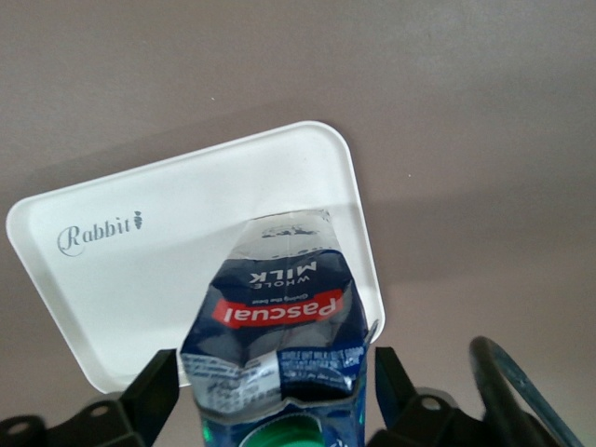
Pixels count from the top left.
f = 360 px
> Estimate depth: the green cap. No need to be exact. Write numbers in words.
Twelve centimetres.
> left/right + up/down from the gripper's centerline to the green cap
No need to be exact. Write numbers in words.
One centimetre right, then one centimetre down.
